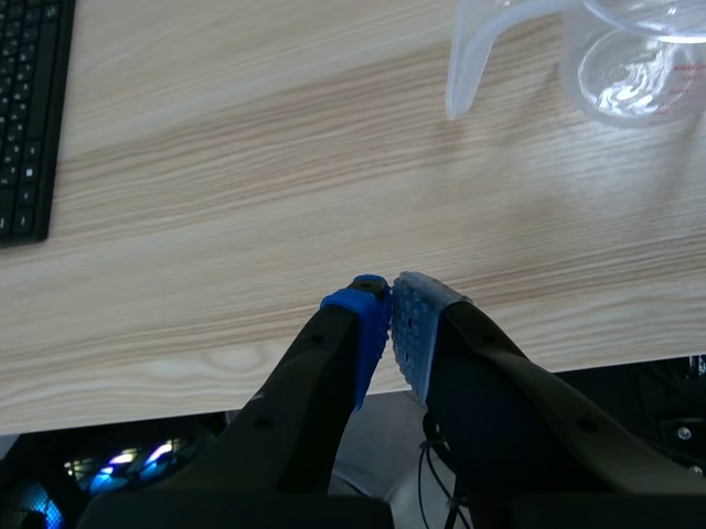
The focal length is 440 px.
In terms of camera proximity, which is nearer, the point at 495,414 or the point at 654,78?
the point at 495,414

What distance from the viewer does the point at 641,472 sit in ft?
0.170

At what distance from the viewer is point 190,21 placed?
329mm

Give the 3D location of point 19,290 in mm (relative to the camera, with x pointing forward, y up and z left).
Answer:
(322, -13, 253)

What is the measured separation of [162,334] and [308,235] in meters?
0.115

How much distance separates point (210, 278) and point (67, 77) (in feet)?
0.775

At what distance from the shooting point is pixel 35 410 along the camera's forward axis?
29.4cm

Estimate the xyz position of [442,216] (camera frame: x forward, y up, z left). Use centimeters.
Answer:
(23.9, 3.1, -4.8)

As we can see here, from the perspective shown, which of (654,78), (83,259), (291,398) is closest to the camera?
(291,398)

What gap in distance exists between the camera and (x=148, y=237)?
0.297 meters

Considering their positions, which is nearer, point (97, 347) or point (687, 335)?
point (687, 335)

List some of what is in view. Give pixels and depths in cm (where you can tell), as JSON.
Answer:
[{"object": "keyboard", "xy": [28, 110], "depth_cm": 34.5}, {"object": "empty beaker", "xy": [640, 56]}]

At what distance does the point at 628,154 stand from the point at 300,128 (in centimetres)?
18.7

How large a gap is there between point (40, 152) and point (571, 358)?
1.286 ft

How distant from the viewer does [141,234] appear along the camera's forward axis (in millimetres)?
299

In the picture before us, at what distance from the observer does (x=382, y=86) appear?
0.877 feet

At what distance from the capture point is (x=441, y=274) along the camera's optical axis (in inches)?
9.16

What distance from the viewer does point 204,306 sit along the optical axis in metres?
0.272
